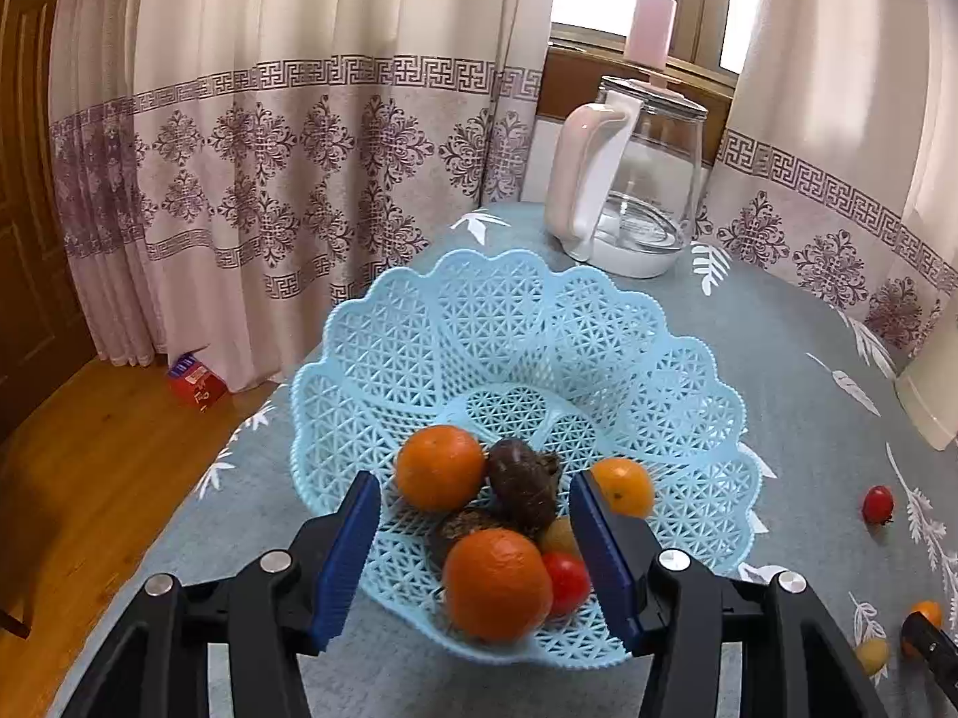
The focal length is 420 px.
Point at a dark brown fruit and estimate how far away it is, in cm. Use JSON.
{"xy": [522, 477], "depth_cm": 16.5}
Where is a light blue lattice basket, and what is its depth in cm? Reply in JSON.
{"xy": [500, 345], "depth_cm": 25.2}
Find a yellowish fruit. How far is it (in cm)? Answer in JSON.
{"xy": [556, 539], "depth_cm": 16.1}
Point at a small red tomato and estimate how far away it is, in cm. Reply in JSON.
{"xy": [568, 572], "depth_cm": 13.8}
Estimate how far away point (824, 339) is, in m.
0.361
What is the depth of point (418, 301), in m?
0.226
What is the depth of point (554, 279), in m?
0.248
